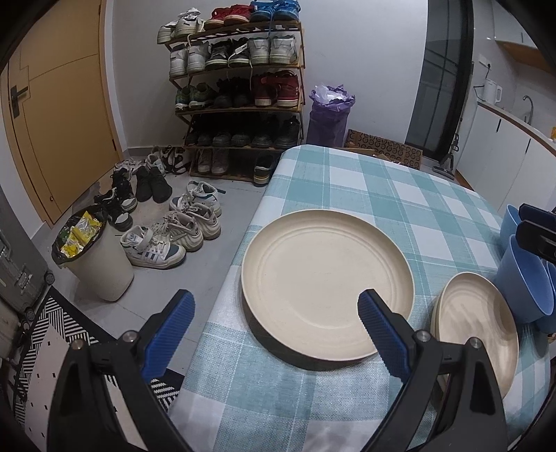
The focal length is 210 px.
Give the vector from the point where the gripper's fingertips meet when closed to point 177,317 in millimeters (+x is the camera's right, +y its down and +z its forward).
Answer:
(-47, 7, -42)

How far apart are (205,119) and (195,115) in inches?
3.56

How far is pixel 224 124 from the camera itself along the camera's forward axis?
1.06 metres

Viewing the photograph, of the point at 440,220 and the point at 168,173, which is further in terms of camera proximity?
the point at 168,173

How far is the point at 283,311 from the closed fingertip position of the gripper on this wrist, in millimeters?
86

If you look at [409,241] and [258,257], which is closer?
[258,257]

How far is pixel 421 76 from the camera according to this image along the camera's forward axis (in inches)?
43.86

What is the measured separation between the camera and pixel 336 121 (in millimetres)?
790

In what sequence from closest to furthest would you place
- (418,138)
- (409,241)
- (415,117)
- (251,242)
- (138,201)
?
(251,242) → (409,241) → (138,201) → (415,117) → (418,138)

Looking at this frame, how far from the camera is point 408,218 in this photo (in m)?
0.33

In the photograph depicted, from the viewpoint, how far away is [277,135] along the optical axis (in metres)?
1.02

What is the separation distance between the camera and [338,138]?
0.92 m

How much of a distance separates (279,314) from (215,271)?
61.0 centimetres

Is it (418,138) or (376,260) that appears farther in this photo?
(418,138)

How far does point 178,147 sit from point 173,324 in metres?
1.38

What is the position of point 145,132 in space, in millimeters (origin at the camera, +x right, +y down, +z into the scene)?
(-1057, -791, 1347)

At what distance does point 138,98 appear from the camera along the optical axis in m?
1.13

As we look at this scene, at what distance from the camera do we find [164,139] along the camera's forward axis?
1.37m

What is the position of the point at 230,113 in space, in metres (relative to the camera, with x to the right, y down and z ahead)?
(-0.254, -0.655, 1.048)

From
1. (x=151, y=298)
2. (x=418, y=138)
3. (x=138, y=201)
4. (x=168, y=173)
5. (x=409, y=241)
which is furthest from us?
(x=418, y=138)

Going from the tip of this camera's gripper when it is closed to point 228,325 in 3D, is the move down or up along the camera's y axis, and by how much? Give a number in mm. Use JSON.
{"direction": "down", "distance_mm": 59}

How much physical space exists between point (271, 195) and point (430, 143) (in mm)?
2028

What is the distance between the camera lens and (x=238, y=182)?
1.18 m

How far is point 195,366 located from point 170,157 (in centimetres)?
132.7

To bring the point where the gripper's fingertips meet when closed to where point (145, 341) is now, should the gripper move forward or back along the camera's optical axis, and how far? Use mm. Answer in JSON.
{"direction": "back", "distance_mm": 69}

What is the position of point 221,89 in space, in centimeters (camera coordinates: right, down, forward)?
(-27.8, -71.8, 88.3)

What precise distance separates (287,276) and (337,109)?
0.76 metres
